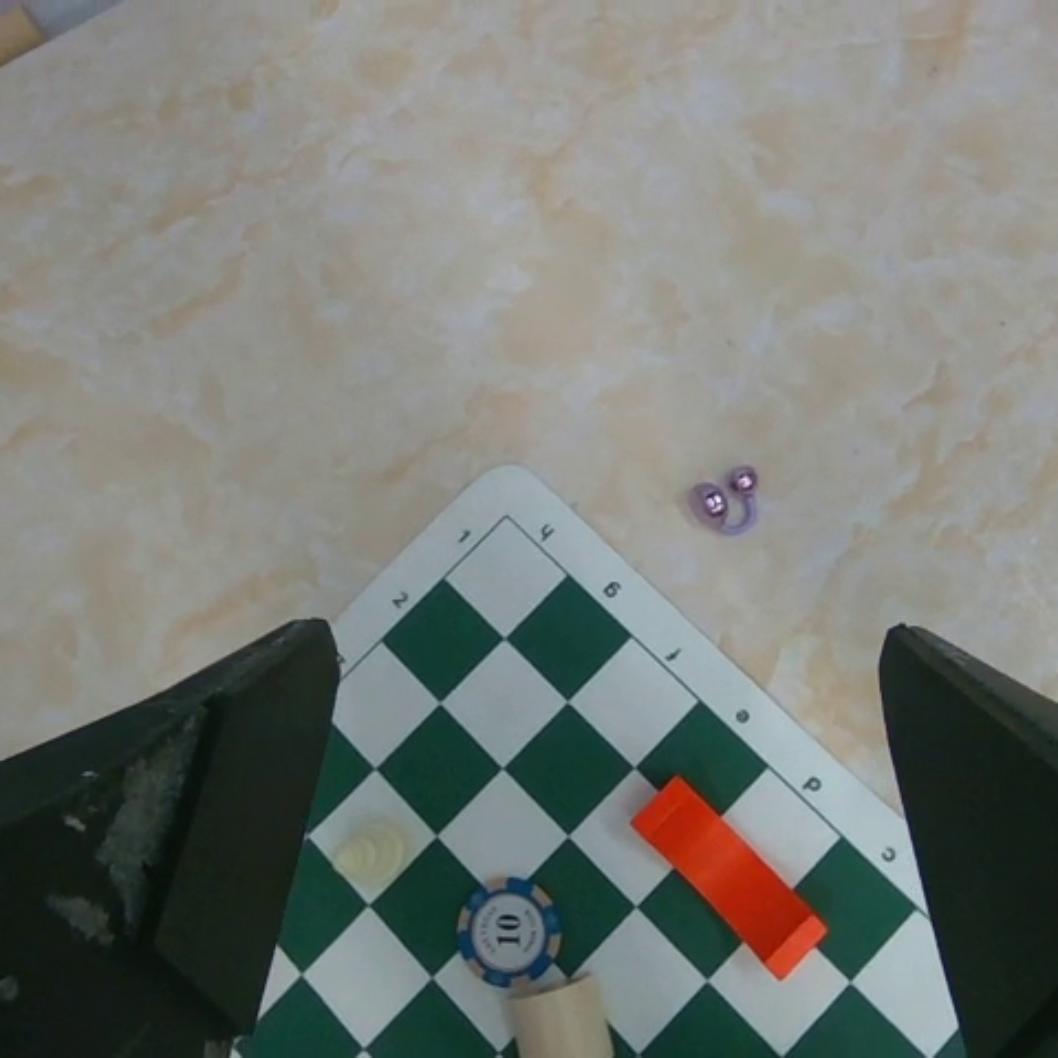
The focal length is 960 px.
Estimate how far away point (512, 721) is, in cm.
38.5
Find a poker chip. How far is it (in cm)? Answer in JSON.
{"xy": [505, 929], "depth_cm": 36.4}
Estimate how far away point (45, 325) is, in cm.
45.5
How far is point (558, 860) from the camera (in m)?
0.37
